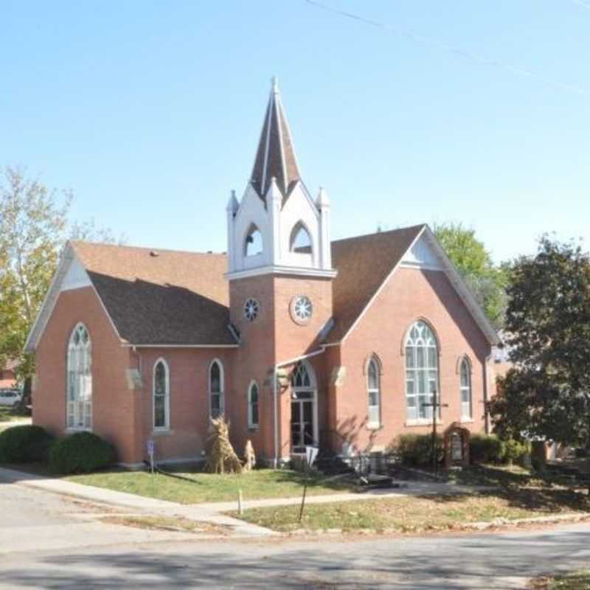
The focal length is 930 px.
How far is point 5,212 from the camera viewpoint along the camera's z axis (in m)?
53.0

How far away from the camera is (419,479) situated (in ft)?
109

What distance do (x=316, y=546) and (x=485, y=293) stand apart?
62080 millimetres

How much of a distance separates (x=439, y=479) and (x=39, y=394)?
16293mm

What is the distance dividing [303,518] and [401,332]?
519 inches

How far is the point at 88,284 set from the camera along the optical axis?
113 feet

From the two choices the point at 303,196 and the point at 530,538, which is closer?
the point at 530,538

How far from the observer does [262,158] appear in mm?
35281

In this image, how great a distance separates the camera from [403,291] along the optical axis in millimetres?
36438

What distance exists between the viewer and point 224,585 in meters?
14.0

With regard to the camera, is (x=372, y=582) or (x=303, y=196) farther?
(x=303, y=196)

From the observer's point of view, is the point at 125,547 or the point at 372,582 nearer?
the point at 372,582

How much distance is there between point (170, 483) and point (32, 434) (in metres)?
9.06

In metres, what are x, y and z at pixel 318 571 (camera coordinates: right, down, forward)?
(0.40, 4.71, 15.92)

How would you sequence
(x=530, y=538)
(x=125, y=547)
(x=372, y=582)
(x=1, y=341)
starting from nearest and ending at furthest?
1. (x=372, y=582)
2. (x=125, y=547)
3. (x=530, y=538)
4. (x=1, y=341)

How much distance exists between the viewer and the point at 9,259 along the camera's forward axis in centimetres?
5319

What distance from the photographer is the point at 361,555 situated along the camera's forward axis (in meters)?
18.3

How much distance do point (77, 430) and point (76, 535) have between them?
49.7ft

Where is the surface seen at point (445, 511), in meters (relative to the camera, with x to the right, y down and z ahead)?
(4.46, 6.43, 27.75)

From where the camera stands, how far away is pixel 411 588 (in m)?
14.4

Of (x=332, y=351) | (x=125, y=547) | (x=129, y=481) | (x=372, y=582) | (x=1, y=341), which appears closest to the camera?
(x=372, y=582)

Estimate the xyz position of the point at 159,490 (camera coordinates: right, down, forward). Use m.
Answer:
(-4.01, 5.80, 27.67)

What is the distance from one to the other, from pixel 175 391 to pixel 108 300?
401cm
